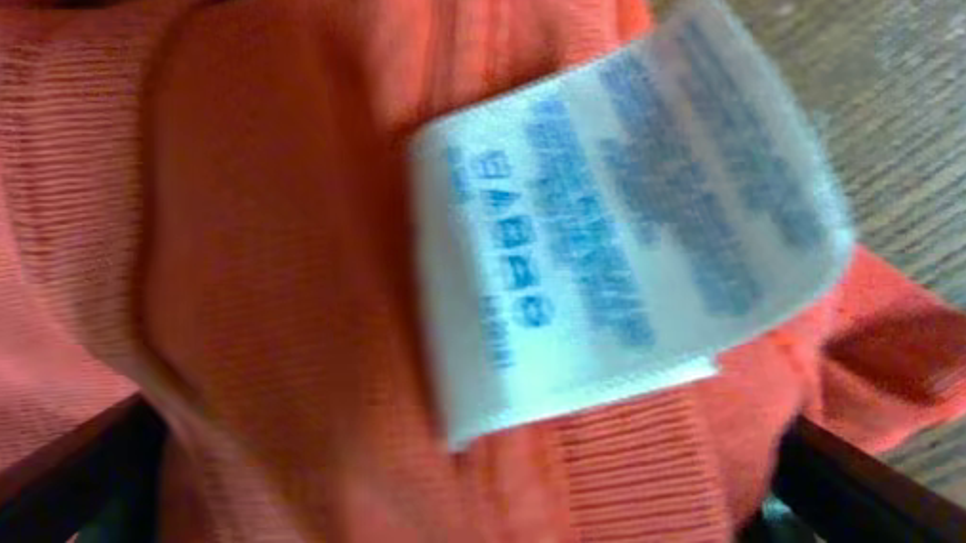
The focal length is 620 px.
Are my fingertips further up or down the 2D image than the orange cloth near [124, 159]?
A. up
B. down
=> B
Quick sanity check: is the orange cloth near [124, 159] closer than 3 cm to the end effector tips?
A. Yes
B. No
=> B
